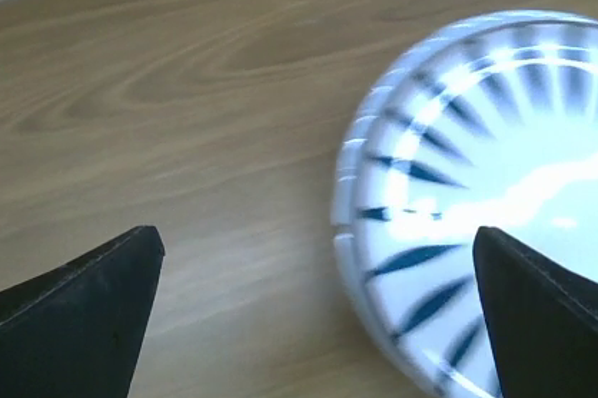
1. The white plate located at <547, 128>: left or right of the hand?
Right
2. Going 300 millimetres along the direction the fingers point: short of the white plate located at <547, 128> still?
No
